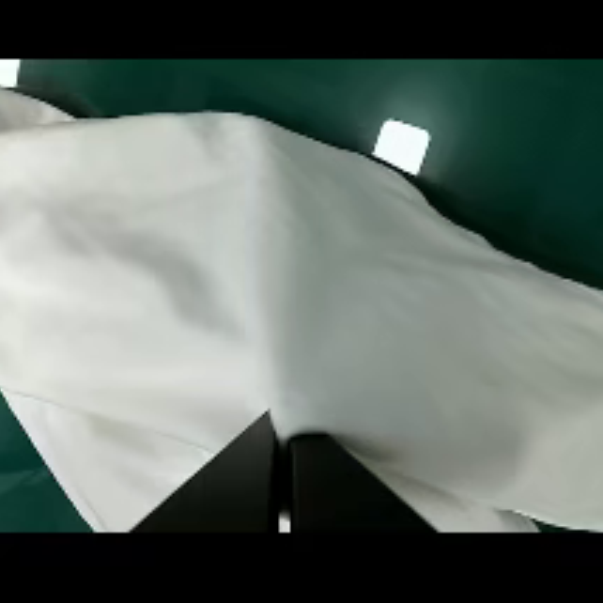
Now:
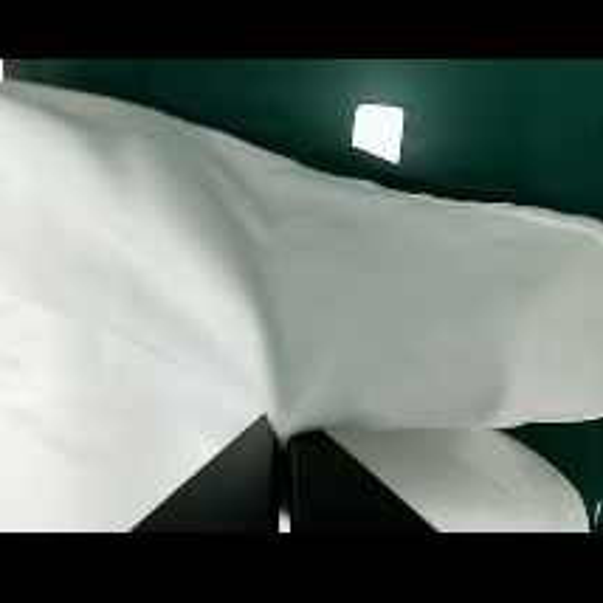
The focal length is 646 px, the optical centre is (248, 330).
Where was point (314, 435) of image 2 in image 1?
on the gripper
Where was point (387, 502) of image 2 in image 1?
on the gripper
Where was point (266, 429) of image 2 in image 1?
on the gripper
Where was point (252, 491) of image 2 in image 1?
on the gripper
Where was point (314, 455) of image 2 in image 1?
on the gripper
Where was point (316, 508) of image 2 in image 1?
on the gripper
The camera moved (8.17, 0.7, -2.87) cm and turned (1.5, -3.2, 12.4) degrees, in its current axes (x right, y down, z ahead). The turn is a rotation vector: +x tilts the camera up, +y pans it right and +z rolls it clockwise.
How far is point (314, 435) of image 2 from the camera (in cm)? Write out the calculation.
In image 1: it moves with the camera, so can't triangulate
Depth by eye: about 14.6 cm
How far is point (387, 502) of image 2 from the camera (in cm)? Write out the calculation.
In image 1: it moves with the camera, so can't triangulate
Depth by eye: about 11.2 cm
